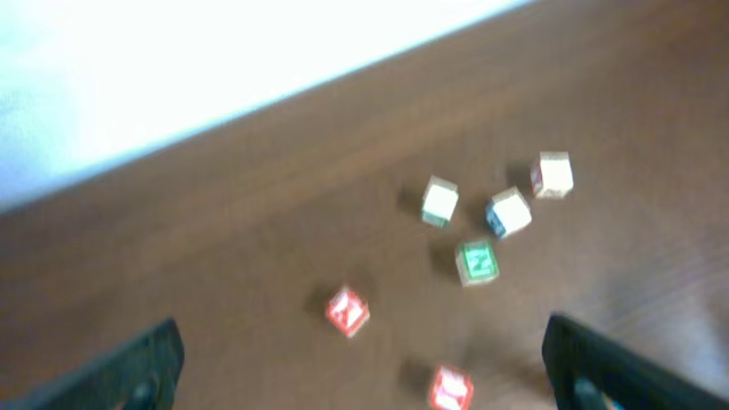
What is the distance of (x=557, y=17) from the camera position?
20.79 inches

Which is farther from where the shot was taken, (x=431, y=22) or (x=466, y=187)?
(x=431, y=22)

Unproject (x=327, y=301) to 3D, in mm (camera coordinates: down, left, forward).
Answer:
(97, 40, 380)

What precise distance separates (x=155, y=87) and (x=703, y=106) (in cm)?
65.5

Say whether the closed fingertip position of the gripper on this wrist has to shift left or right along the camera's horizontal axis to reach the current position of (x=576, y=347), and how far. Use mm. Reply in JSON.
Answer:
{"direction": "right", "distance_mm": 47}

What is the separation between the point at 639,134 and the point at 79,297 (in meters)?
0.671

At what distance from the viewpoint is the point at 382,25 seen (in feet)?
1.528

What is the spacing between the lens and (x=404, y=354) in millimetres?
356

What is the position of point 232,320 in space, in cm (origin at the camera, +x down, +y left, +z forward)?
(11.6, 13.6, 37.7)

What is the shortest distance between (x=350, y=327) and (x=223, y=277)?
0.153m

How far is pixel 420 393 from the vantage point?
0.342 m

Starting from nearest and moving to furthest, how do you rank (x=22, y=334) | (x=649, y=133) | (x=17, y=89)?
(x=17, y=89) < (x=22, y=334) < (x=649, y=133)

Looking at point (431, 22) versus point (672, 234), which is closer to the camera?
point (672, 234)

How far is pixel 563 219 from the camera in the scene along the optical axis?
40.5cm

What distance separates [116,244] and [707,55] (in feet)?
2.570

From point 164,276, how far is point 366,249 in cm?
22.0

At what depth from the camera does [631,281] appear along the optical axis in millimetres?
374

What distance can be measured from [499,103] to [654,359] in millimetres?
320

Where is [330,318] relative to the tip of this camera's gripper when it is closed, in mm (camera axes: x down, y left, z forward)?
(70, 32, 248)

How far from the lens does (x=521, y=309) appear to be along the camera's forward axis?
368 millimetres

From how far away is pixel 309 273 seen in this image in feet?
1.289

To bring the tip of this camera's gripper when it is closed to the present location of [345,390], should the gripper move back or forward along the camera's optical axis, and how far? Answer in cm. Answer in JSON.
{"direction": "forward", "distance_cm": 25.1}

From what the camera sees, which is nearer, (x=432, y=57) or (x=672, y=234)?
(x=672, y=234)

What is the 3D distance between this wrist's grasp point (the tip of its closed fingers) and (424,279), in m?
0.299

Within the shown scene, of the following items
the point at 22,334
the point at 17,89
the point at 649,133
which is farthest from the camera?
the point at 649,133

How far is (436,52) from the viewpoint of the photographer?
0.510m

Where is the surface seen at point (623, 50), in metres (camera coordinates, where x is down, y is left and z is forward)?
(-0.213, -0.351, 0.499)
